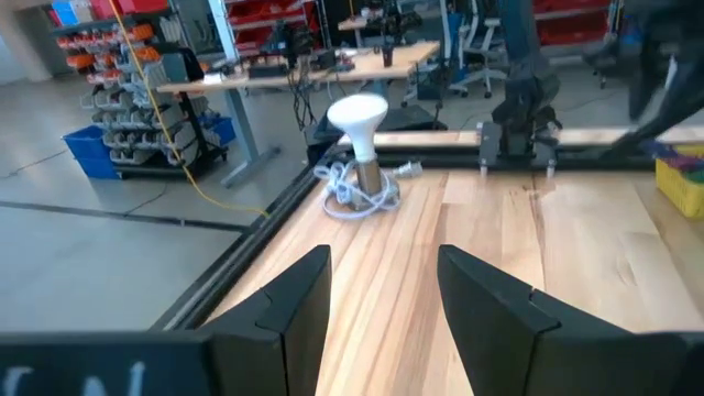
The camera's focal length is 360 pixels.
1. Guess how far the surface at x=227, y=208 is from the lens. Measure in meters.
Looking through the camera, the surface at x=227, y=208 is about 2.511 meters away.
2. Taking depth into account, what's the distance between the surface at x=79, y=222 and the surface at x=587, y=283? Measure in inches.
The distance separating the surface at x=79, y=222 and the surface at x=587, y=283 is roughly 127.6 inches.
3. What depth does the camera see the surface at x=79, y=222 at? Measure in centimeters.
The z-distance from the camera to the surface at x=79, y=222 is 265.0 centimeters.
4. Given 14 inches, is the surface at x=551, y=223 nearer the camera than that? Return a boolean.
false
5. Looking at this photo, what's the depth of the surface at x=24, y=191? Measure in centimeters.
In camera coordinates, the surface at x=24, y=191 has a depth of 334.3 centimeters.
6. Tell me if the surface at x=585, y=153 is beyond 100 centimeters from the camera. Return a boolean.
false
